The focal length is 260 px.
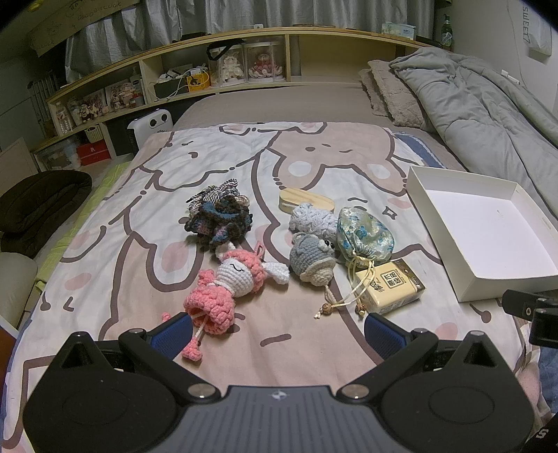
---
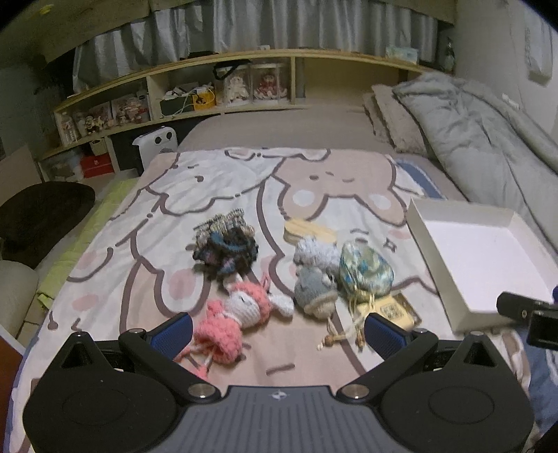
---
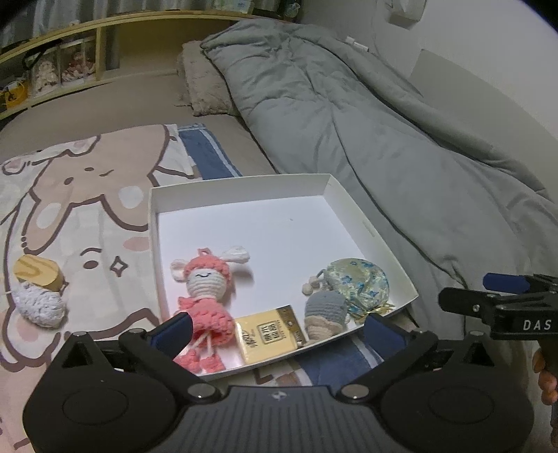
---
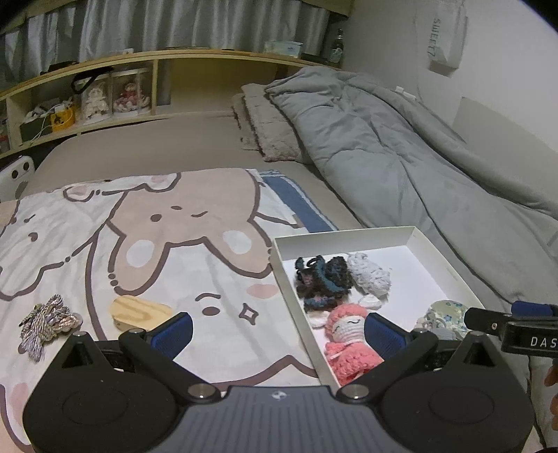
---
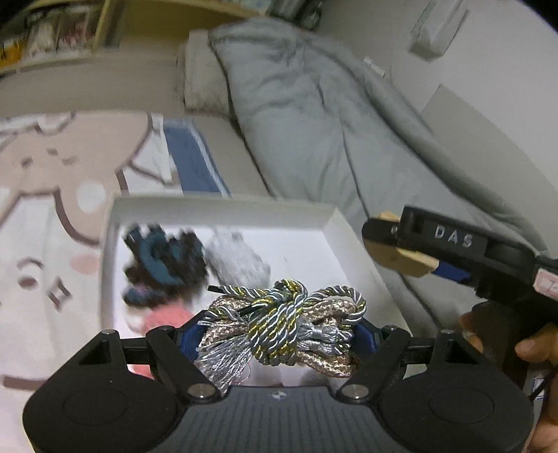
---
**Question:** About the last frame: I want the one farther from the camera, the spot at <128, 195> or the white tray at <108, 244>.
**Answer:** The spot at <128, 195>

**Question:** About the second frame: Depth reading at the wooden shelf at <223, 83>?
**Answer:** 1043 millimeters

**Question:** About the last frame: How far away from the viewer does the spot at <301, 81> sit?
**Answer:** 550 millimeters

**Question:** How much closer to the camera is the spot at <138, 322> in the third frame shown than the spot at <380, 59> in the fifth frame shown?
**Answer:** 525 millimeters

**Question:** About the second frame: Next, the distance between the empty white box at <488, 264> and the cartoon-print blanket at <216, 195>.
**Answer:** 572 millimeters

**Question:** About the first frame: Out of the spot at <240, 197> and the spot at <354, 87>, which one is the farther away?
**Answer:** The spot at <354, 87>

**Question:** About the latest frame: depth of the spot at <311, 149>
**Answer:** 436 millimeters

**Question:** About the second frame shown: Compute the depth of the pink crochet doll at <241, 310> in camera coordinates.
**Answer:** 284 millimeters

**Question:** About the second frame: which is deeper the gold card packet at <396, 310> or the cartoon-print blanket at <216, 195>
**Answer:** The cartoon-print blanket

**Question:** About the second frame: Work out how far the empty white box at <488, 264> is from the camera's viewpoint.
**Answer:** 372 millimeters

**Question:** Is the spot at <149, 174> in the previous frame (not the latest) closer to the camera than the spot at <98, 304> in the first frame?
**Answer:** No

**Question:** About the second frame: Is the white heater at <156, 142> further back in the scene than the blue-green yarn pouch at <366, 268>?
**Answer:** Yes

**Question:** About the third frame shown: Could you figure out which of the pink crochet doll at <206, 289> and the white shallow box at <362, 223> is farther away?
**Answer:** The white shallow box

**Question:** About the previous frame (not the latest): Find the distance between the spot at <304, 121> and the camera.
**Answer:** 696 millimeters

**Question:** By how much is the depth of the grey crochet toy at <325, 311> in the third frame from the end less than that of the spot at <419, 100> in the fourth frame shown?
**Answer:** 600 millimeters

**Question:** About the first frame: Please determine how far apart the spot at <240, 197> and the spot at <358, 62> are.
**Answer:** 1273 millimeters

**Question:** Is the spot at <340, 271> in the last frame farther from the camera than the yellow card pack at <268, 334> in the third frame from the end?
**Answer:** Yes

